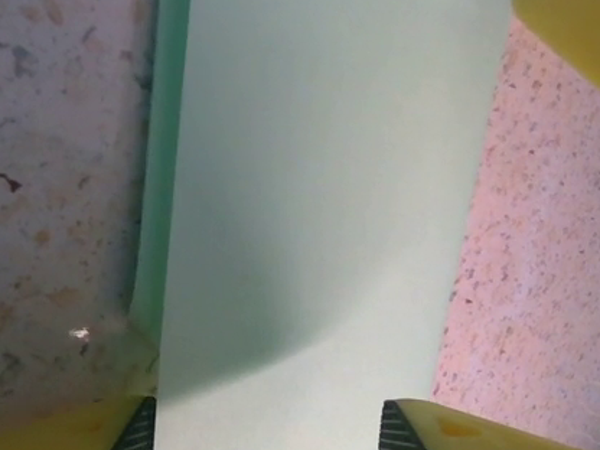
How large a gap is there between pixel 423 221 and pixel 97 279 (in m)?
0.083

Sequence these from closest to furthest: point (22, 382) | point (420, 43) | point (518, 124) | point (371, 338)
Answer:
point (22, 382)
point (420, 43)
point (371, 338)
point (518, 124)

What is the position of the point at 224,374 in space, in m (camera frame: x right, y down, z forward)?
(-0.015, 0.028, 0.107)

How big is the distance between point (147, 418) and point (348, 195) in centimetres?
5.7

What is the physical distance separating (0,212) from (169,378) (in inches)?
1.70

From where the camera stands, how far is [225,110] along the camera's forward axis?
88 millimetres

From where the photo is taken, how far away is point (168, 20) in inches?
3.03

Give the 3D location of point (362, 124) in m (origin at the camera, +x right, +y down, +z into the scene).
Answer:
(0.012, -0.020, 0.112)

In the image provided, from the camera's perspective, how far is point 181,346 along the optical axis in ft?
0.320

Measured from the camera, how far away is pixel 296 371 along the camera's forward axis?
12.2 cm

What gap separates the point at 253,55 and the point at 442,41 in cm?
5.1

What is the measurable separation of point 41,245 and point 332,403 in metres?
0.085

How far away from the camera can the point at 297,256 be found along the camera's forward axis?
0.362ft

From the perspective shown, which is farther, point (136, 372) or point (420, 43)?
point (420, 43)

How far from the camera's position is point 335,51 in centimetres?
10.0

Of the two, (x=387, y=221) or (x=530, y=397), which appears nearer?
(x=387, y=221)

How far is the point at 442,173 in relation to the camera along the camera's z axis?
13.8 centimetres

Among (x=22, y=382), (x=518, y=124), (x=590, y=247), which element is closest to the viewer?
(x=22, y=382)

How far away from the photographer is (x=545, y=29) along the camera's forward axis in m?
0.096

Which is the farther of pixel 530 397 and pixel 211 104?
pixel 530 397

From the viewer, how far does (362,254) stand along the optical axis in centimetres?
12.5

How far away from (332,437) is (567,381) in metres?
0.189

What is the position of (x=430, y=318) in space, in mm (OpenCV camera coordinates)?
(36, 26, 158)
